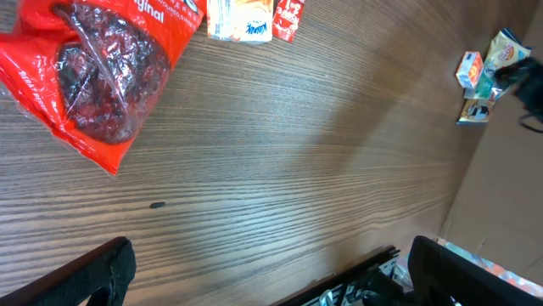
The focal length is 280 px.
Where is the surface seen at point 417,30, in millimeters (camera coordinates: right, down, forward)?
(225, -190, 421)

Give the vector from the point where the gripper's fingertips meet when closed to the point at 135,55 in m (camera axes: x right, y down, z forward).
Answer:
(-0.077, -0.090, 0.061)

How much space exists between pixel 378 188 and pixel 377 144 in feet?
0.34

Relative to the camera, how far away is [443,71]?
53.0cm

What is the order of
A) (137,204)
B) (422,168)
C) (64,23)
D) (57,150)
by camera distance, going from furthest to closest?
1. (422,168)
2. (137,204)
3. (57,150)
4. (64,23)

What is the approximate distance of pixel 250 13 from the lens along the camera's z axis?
0.20m

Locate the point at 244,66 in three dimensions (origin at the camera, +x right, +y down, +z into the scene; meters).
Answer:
(-0.025, -0.081, 0.255)

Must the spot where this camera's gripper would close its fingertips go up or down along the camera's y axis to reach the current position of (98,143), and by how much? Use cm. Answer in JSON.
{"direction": "up", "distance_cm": 4.0}

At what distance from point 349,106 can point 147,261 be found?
1.000 feet

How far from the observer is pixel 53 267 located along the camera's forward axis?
0.21 m

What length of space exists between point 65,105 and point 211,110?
118 millimetres

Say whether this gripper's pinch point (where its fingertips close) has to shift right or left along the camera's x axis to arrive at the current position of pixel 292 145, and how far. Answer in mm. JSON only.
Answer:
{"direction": "right", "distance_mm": 25}

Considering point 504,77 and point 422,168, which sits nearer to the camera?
point 504,77

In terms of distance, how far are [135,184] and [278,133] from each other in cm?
15.5

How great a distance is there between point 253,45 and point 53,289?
233mm

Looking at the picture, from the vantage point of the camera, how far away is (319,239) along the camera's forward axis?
0.45 m

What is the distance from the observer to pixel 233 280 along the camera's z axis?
34.9 centimetres

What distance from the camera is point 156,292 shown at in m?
0.28

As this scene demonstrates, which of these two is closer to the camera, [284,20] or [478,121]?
[284,20]

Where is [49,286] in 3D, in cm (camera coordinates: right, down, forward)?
(-5.1, 3.0, 6.3)

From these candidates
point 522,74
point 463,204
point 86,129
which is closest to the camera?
point 86,129

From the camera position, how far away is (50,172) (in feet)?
0.62

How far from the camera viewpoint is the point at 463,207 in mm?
921

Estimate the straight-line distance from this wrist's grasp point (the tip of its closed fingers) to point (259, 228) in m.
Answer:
0.26

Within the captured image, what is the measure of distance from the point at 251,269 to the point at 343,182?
0.19m

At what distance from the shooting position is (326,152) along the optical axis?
37.9 centimetres

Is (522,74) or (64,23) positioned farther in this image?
(522,74)
